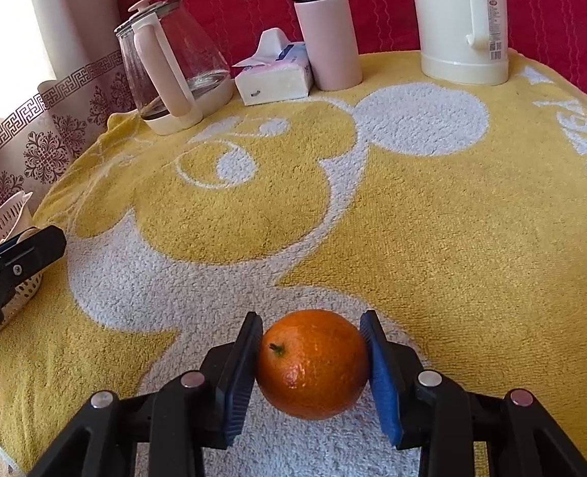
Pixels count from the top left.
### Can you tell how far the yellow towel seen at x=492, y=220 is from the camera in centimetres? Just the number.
16

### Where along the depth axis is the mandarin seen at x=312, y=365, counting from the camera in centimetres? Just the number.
9

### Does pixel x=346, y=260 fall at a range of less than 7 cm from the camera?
No.

